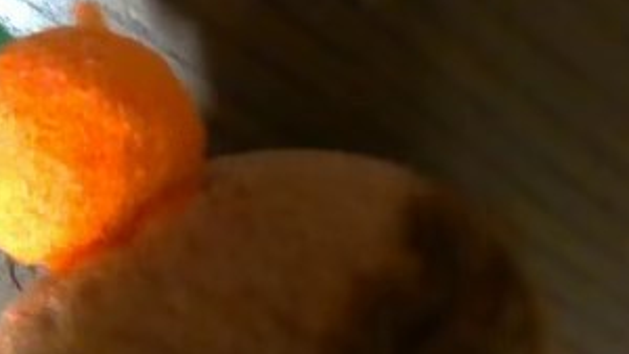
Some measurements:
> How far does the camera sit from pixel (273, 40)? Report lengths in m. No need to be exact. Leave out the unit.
0.08
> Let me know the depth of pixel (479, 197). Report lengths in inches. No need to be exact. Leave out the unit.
4
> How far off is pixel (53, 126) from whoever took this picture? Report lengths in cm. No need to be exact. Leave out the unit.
6
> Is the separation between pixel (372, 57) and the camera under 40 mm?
No
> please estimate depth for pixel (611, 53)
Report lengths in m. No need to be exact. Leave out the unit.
0.09
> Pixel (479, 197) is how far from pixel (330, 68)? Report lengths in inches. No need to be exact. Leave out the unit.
1
